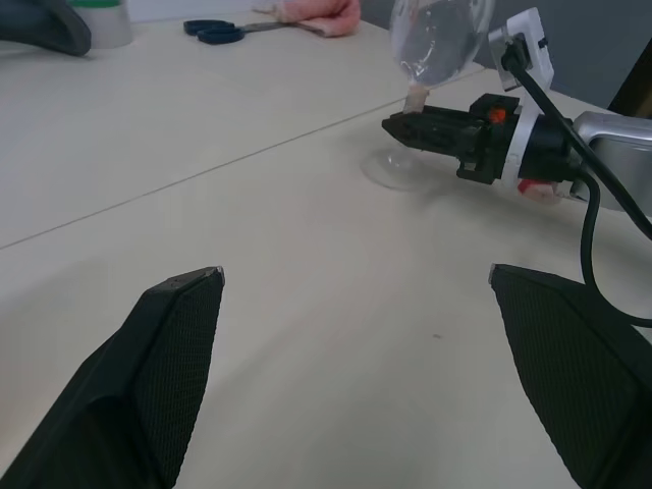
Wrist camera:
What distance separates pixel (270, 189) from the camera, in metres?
0.323 m
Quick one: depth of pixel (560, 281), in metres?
0.079 m
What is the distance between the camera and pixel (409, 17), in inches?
11.1 in
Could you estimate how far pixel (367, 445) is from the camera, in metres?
0.181 m
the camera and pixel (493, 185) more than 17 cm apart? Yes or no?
yes
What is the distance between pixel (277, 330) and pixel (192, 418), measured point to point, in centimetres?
14.4 cm
